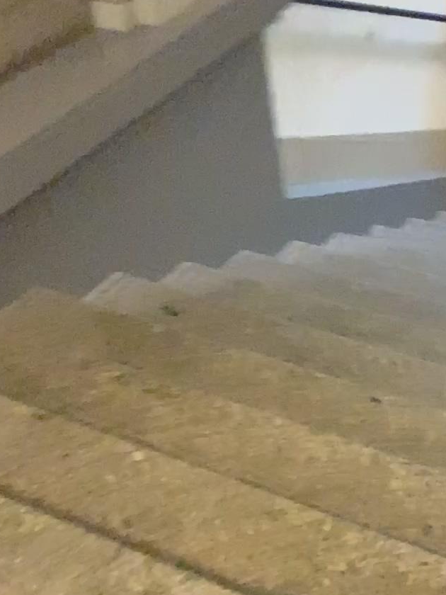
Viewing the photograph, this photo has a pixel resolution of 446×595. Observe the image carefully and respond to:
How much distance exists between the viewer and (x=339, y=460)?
7.81 feet

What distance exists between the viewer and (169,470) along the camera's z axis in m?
2.25

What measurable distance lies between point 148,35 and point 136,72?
261 mm

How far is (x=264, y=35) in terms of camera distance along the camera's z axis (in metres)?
4.32

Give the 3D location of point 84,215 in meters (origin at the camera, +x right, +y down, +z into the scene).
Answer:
(-0.41, -0.24, 3.46)

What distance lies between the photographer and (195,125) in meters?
3.84

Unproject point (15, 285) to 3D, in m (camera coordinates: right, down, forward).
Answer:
(-0.57, -0.03, 3.21)

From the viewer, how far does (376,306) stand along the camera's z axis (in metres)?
3.72

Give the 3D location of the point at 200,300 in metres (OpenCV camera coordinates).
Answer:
(-0.07, 0.01, 3.58)

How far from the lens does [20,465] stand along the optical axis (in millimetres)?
2225

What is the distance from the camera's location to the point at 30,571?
1.82 m

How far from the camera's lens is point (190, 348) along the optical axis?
3.05 m

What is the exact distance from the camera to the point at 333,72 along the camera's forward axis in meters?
4.67
